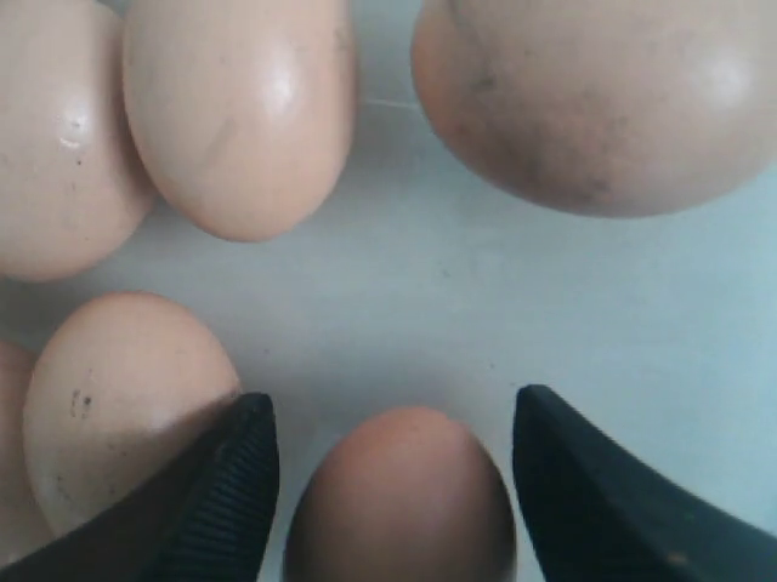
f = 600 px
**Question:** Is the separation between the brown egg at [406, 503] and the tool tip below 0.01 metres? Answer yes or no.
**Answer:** No

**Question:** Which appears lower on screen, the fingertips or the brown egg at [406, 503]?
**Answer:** The brown egg at [406, 503]

